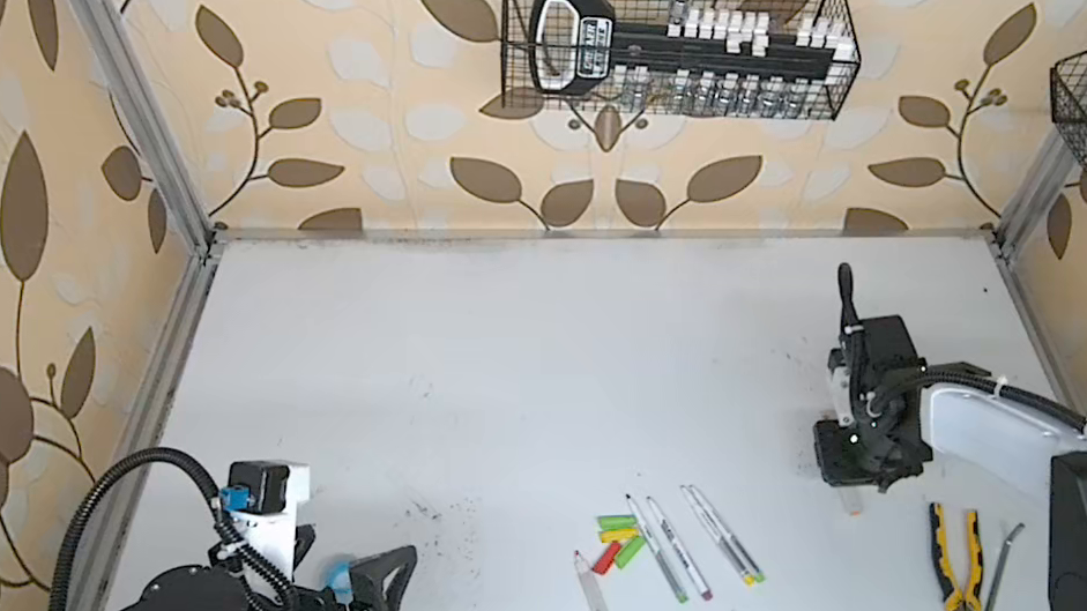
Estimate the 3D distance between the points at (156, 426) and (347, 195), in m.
0.407
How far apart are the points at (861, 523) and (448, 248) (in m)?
0.664
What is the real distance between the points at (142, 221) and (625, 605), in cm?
82.1
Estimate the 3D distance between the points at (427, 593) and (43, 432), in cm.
45.3
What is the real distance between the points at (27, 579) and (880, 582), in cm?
90.5
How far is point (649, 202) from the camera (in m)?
1.235
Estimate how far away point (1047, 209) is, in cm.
119.7
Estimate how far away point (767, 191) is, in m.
1.212
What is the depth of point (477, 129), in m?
1.138
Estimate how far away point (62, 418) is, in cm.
96.2
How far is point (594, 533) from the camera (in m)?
0.941
